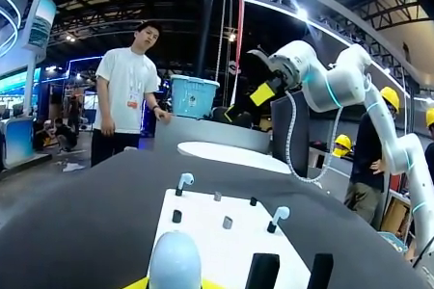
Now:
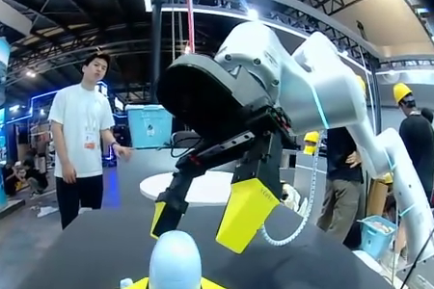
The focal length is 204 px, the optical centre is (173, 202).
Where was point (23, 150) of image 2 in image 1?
[55, 110]
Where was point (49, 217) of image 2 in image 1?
[75, 172]
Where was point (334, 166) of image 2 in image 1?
[358, 169]
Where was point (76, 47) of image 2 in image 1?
[120, 18]
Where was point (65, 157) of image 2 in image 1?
[106, 111]
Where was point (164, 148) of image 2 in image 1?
[203, 119]
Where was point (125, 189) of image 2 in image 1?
[162, 147]
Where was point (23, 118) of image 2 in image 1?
[59, 79]
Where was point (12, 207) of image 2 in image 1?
[38, 159]
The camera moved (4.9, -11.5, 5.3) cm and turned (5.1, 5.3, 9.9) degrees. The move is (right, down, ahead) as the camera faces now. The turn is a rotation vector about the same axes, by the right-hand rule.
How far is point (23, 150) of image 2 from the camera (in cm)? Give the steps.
In image 1: (55, 110)
Lens distortion: too large to triangulate
Estimated depth ≈ 443.9 cm
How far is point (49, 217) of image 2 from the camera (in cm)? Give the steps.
In image 1: (75, 172)
Lens distortion: too large to triangulate
Estimated depth ≈ 232.7 cm
